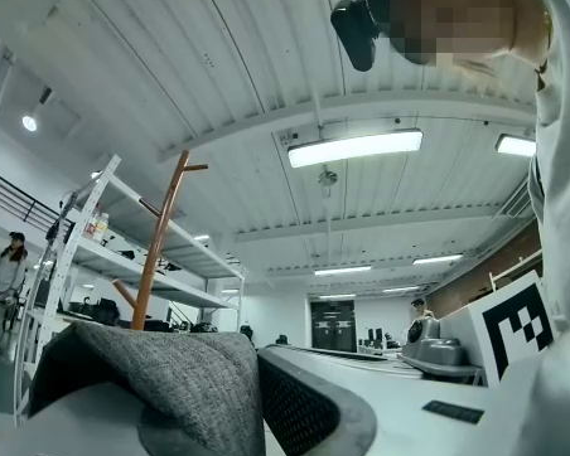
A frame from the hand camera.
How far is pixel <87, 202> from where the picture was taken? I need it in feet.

Roughly 1.9 feet.

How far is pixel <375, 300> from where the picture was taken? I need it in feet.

Roughly 15.3 feet.

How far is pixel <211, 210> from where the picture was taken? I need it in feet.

Roughly 8.0 feet.

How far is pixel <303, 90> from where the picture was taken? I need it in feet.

Roughly 4.3 feet.

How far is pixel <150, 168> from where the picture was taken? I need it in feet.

Roughly 5.6 feet.

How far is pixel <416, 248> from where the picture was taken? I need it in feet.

Roughly 11.4 feet.

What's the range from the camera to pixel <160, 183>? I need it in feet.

Roughly 6.3 feet.

